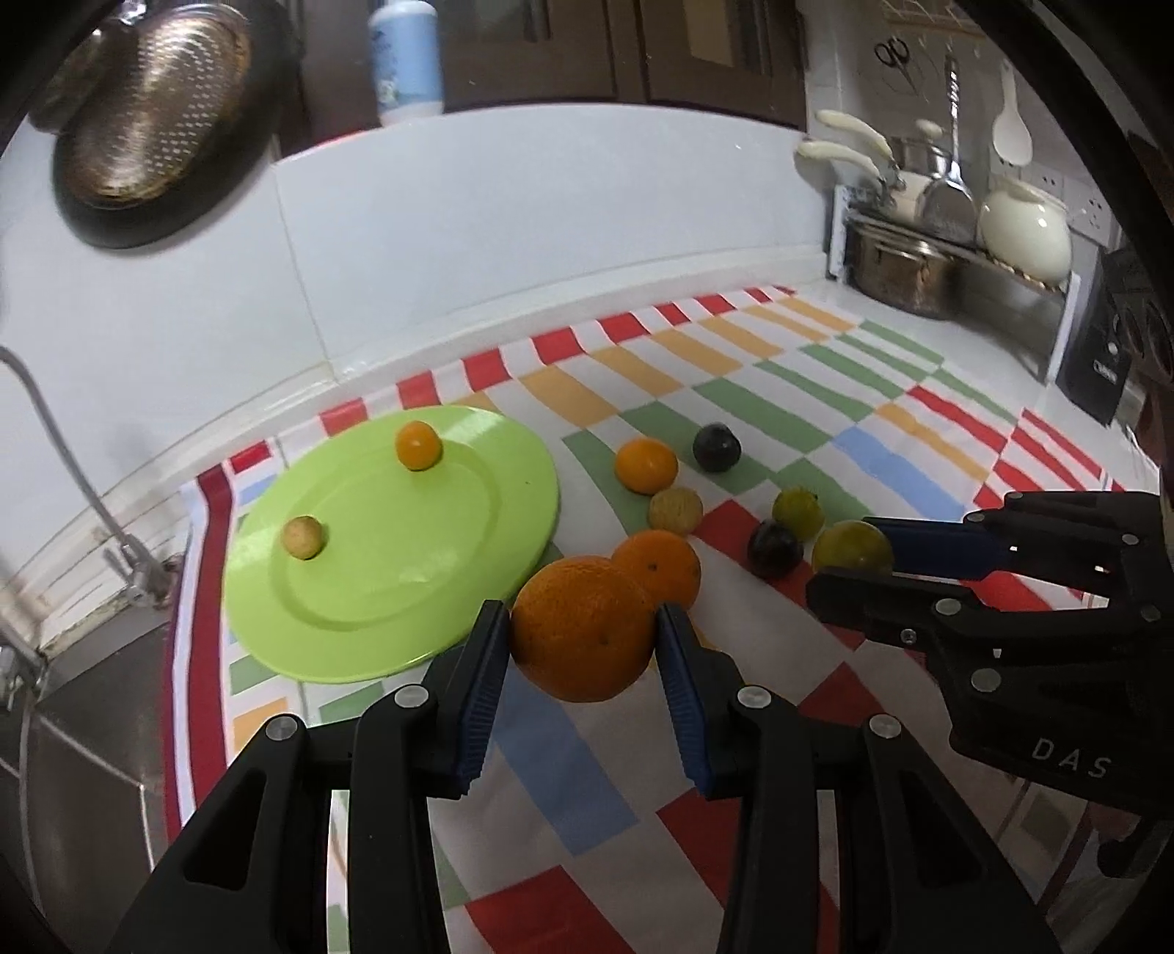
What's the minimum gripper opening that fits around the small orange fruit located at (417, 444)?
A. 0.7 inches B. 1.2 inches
B
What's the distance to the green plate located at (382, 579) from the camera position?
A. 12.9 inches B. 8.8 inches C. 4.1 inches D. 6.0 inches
B
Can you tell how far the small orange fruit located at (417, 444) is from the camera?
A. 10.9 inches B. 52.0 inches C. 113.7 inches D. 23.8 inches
A
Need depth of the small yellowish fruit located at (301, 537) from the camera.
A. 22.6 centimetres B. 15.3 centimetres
A
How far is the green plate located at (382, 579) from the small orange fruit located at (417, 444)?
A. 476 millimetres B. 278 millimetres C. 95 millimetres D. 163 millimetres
C
